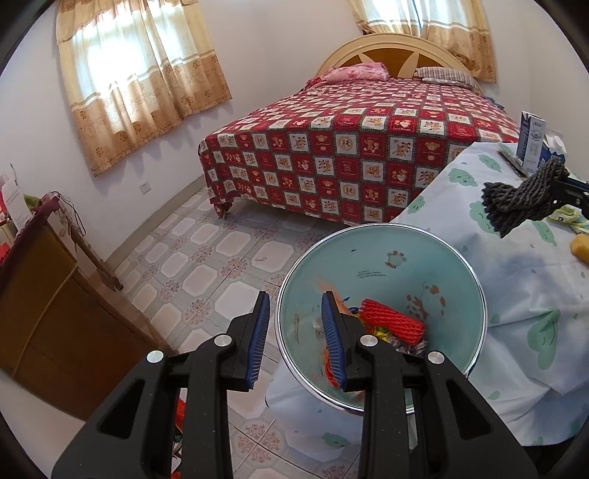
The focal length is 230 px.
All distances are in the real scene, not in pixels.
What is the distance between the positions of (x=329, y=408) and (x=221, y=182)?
4.094 feet

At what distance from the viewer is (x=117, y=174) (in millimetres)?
1321

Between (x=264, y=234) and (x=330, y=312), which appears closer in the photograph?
(x=330, y=312)

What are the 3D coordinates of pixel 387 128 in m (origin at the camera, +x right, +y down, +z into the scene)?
(0.286, -0.353, 0.599)

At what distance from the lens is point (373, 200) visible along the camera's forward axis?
819 mm

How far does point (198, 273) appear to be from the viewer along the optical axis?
1.187 metres

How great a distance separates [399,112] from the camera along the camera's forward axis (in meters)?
0.625

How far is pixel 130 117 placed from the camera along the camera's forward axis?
1216mm

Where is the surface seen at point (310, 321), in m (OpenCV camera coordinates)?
(0.021, 0.109, 0.301)

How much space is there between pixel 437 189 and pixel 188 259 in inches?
52.95

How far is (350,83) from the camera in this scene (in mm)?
1634

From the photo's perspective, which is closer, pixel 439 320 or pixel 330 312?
pixel 330 312

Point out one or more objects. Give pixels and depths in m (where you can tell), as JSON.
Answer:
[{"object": "wooden cabinet", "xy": [48, 306]}, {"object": "teal trash bin", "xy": [379, 254], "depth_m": 0.302}, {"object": "red foam net", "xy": [392, 319]}, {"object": "bed", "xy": [350, 147], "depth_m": 0.721}]

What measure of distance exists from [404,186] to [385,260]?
1.701ft

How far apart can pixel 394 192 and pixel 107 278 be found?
1.271 meters

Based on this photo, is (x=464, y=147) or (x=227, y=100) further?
(x=227, y=100)

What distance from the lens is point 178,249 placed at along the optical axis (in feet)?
4.613

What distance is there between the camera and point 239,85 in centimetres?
204.0
